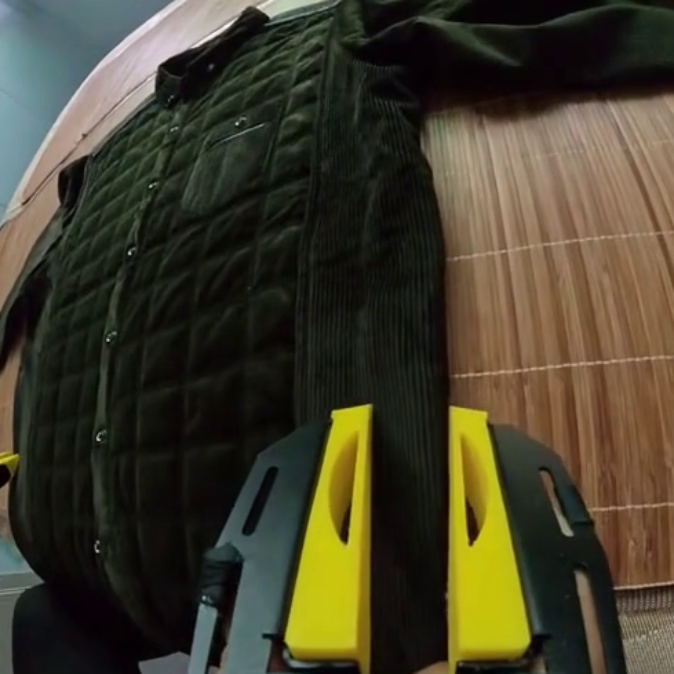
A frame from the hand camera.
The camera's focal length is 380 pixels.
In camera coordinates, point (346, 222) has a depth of 24 cm.
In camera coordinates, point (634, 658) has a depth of 9 cm.
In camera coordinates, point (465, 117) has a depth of 25 cm.
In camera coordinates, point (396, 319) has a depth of 20 cm.
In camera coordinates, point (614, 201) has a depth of 17 cm.
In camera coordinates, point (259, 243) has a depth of 28 cm.
